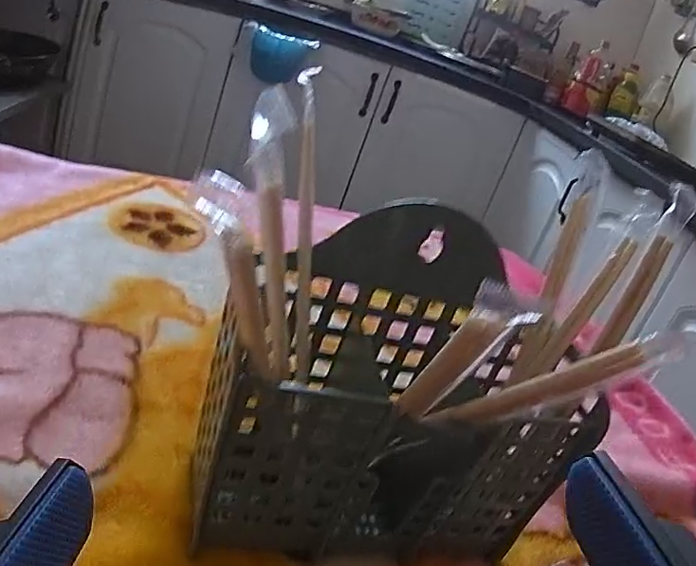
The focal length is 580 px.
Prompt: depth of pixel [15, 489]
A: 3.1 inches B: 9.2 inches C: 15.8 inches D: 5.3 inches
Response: B: 9.2 inches

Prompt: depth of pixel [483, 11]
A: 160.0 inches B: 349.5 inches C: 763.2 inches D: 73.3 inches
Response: D: 73.3 inches

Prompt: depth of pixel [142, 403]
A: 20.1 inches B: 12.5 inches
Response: B: 12.5 inches

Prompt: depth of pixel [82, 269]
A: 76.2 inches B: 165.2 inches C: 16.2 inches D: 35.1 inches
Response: C: 16.2 inches

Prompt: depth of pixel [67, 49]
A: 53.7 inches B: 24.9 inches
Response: A: 53.7 inches

